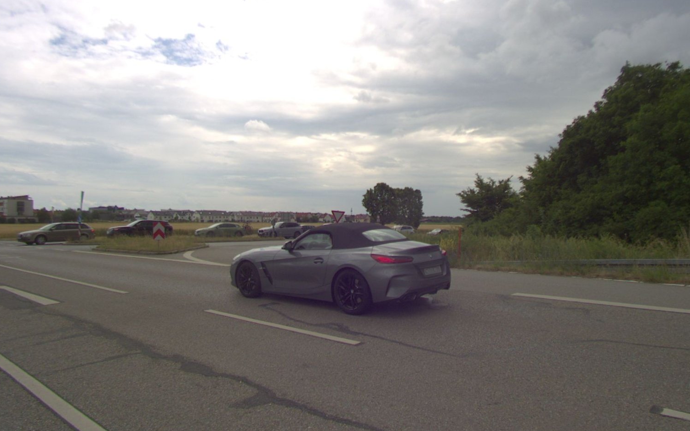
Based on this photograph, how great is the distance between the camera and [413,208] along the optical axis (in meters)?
77.4

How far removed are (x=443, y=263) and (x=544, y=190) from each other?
75.6 ft

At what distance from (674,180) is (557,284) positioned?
487 inches

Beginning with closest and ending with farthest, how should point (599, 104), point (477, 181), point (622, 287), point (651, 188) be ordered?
point (622, 287) < point (651, 188) < point (599, 104) < point (477, 181)

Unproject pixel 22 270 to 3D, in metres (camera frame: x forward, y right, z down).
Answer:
(14.70, -10.26, 1.72)

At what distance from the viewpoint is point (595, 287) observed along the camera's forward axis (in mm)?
8803

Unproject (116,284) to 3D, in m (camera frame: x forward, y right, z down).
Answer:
(10.86, -5.38, 1.58)

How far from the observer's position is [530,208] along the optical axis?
25.9 metres

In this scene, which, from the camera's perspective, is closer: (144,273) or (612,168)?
(144,273)

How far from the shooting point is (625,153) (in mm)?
23942

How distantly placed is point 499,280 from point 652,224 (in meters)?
15.5

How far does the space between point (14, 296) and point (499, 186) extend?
1642 inches

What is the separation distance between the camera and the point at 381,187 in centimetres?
7423

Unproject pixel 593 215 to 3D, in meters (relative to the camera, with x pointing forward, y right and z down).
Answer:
(20.15, 10.96, 0.00)

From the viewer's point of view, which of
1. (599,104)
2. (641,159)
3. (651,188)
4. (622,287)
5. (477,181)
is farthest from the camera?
(477,181)

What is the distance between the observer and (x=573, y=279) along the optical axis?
406 inches

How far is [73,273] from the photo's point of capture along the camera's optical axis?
536 inches

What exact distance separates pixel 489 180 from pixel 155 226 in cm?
3258

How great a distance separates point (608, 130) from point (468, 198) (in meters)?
21.1

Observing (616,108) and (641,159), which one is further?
(616,108)

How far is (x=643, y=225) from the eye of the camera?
17844 millimetres

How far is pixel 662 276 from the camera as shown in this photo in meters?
9.51

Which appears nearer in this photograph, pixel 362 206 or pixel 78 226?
pixel 78 226
